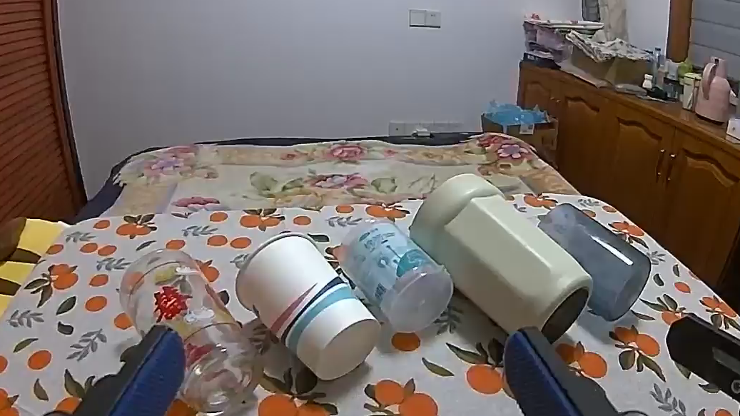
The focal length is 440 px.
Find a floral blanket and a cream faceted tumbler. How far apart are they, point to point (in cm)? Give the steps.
Floral blanket: pixel (336, 166), depth ≈ 134.2 cm
Cream faceted tumbler: pixel (500, 259), depth ≈ 28.9 cm
Gap across the image ≈ 22.0 cm
Depth gap = 134.2 - 28.9 = 105.3 cm
Straight-line distance = √(gap across the image² + depth gap²) = √(22.0² + 105.3²) = 107.6 cm
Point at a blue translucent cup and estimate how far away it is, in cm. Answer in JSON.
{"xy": [600, 266], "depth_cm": 30.7}
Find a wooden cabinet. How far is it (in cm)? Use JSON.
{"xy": [671, 159], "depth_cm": 126.7}
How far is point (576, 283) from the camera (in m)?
0.26
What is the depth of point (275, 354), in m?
0.29
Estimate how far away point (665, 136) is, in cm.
129.1
